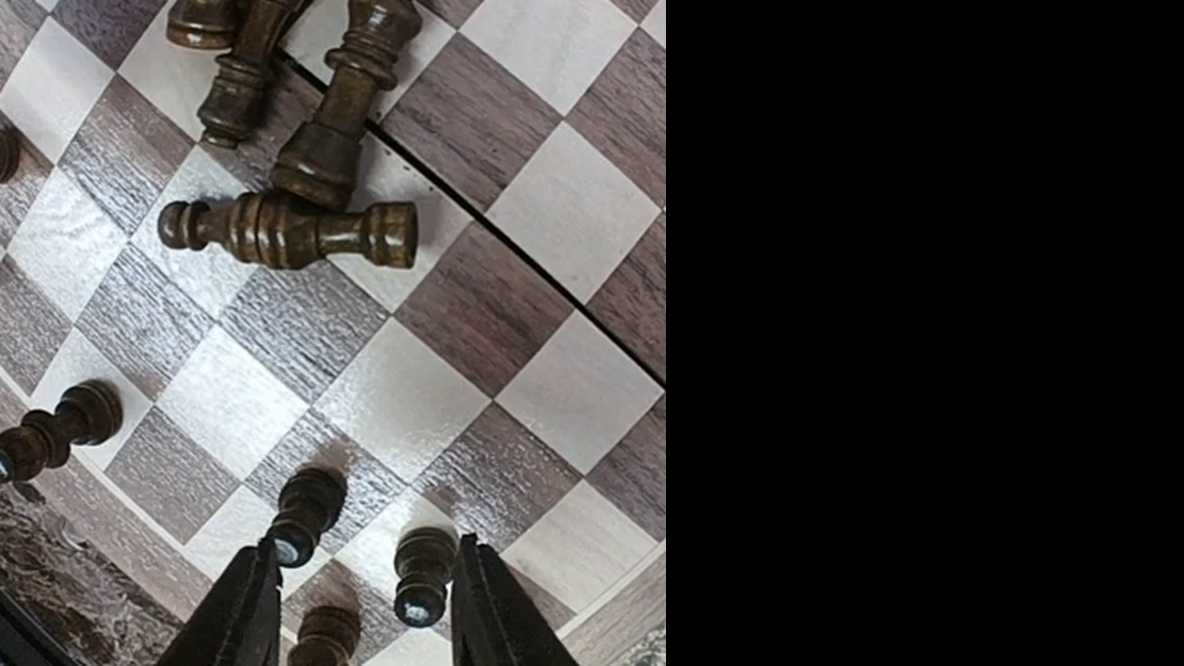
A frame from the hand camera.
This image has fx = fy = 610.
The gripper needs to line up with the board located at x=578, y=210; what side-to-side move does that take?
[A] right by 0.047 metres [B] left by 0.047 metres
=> [A]
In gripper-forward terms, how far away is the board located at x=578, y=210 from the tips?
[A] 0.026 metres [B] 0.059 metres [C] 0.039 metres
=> [B]
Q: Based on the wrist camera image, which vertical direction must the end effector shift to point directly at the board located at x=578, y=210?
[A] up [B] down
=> [A]
